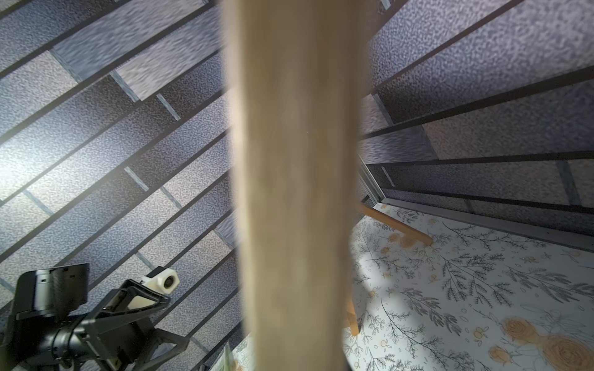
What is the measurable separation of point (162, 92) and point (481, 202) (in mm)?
756

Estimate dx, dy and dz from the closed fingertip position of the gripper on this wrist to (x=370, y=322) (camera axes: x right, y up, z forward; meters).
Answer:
(0.128, -0.179, 0.282)

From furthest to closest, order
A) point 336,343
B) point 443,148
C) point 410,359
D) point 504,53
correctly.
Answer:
point 443,148 > point 410,359 > point 504,53 > point 336,343

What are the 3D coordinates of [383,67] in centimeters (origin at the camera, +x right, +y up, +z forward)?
(15.8, 21.2, 39.3)

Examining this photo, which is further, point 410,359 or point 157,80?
point 157,80

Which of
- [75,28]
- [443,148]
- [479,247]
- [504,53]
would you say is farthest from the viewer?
[75,28]

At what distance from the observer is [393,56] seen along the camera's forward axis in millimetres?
362

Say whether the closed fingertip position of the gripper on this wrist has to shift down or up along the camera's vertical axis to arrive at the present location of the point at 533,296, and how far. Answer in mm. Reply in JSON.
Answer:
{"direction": "down", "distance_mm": 80}

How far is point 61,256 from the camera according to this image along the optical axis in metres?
0.498

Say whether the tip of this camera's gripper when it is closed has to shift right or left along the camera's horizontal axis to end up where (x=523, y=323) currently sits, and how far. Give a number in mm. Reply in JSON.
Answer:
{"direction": "right", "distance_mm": 271}

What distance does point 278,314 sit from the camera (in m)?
0.070

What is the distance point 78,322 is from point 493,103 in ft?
2.137

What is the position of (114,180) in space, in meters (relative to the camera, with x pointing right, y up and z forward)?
(-0.460, 0.016, 0.513)

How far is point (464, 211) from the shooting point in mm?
447

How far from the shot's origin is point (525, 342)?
23.9 cm

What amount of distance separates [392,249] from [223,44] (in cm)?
64.8

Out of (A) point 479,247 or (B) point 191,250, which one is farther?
(B) point 191,250

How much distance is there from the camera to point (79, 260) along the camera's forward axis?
509 mm

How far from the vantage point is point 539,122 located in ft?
0.857

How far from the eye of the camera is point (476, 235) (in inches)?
14.70

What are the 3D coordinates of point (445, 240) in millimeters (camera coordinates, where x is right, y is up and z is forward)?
(286, -97, 409)

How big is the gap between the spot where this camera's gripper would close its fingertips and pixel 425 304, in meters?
0.345

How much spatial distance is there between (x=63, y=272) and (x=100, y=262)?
0.895 feet

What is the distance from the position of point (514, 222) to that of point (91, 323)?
2.097ft

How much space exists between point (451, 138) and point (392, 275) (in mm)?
270

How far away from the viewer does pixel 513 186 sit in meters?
0.338

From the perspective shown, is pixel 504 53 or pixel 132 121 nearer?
pixel 504 53
